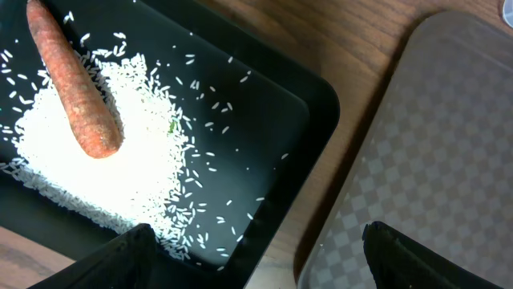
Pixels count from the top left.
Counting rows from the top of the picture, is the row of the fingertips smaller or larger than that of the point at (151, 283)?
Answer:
smaller
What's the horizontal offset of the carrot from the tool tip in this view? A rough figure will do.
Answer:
left: 11 cm
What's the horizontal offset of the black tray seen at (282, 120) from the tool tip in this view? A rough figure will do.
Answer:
right: 2 cm
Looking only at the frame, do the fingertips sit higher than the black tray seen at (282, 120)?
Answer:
no
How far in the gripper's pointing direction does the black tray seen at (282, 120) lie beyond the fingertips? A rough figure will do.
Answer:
13 cm
